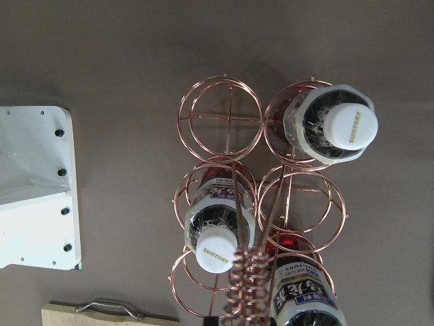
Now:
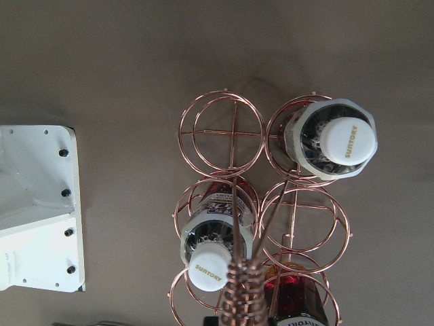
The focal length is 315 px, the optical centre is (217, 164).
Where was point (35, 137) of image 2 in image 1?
[31, 118]
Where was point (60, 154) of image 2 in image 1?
[56, 134]
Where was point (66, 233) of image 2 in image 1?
[63, 212]
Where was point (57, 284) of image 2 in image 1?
[54, 262]
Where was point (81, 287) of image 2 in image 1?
[77, 265]
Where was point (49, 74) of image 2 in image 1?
[45, 53]
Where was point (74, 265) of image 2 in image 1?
[71, 243]
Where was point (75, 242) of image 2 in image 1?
[71, 221]
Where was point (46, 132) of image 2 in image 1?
[42, 112]
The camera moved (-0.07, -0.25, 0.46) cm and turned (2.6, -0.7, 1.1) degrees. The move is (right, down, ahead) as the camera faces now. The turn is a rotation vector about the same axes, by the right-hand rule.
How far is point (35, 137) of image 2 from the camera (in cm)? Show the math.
Same point in image 1: (31, 118)
Lens distortion: small
Corrected for the turn = (31, 118) rotated by (-2.6, 0.7, -1.1) degrees = (36, 136)
Disparity in x = 36 - 35 = 1 px, too small to triangulate
Depth by eye ≈ 41.6 cm
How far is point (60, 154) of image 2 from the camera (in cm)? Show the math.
Same point in image 1: (56, 134)
Lens distortion: small
Corrected for the turn = (56, 134) rotated by (-2.6, 0.7, -1.1) degrees = (61, 152)
Disparity in y = 152 - 154 = -2 px, too small to triangulate
Depth by eye ≈ 41.5 cm
